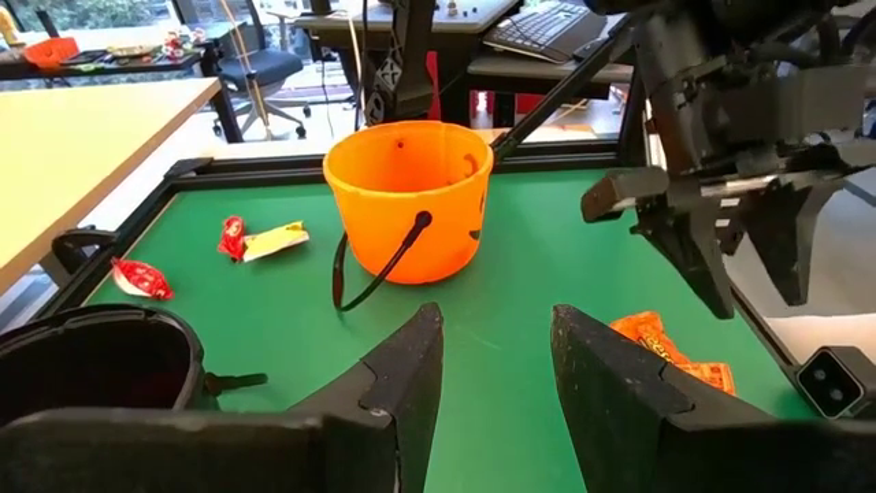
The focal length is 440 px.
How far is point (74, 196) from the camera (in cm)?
64.8
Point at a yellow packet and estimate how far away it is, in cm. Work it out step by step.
Pixel: (284, 237)
Edge pixels: (245, 249), (305, 229)
Span in pixels = √((305 - 245)² + (249 - 229)²) = 63 px
True span ≈ 7.5 cm
Depth = focal length · true span / span in pixels = 440 · 7.5 / 63 = 52.4 cm
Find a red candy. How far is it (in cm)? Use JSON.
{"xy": [138, 278], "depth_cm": 50.5}
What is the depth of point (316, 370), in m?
0.417
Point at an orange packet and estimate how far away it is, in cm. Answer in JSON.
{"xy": [713, 371], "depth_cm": 36.3}
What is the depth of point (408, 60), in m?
0.562
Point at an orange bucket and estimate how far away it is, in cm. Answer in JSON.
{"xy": [405, 170], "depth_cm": 56.1}
